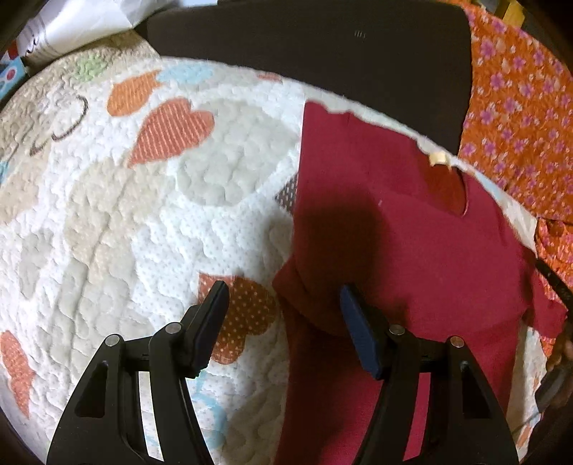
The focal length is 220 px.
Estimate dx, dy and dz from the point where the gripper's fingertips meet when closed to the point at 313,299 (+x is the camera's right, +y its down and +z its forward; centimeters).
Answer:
(1.9, 0.6, 0.1)

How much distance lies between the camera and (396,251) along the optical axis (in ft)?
0.489

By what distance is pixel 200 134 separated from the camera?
184 millimetres

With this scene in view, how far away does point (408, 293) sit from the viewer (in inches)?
5.45

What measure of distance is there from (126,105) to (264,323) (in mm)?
279

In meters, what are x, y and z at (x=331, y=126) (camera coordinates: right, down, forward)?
(0.045, -0.102, 0.186)

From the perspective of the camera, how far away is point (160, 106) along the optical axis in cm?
18.8

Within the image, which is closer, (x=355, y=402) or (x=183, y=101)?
(x=355, y=402)

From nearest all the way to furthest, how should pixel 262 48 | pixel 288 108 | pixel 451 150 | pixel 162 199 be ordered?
1. pixel 162 199
2. pixel 288 108
3. pixel 262 48
4. pixel 451 150

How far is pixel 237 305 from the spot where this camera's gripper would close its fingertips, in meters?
0.035

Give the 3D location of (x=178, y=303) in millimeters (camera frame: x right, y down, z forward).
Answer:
(-72, 47, 133)

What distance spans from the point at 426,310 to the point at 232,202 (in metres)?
0.174

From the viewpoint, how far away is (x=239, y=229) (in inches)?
6.36

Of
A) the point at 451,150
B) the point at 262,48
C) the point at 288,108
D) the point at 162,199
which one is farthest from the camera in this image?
the point at 451,150

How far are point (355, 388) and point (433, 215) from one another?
0.529 feet

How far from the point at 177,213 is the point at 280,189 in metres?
0.085

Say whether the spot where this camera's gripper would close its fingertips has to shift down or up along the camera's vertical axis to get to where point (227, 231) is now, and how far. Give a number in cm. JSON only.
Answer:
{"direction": "up", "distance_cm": 3.7}

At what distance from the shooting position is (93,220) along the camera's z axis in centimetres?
13.3

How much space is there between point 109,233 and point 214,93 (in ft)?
0.617

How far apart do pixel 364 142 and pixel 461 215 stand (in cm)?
14.6

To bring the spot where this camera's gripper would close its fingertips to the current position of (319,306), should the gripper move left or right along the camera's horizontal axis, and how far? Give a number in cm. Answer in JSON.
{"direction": "right", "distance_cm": 2.2}

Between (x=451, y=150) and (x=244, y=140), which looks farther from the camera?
(x=451, y=150)

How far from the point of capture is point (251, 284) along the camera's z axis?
14.9 cm

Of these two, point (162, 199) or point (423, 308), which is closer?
point (423, 308)

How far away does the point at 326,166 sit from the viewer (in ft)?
0.548

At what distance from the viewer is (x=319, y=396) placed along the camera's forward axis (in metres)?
0.110

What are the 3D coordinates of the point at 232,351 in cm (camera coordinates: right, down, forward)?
(-3.4, 7.8, 12.9)
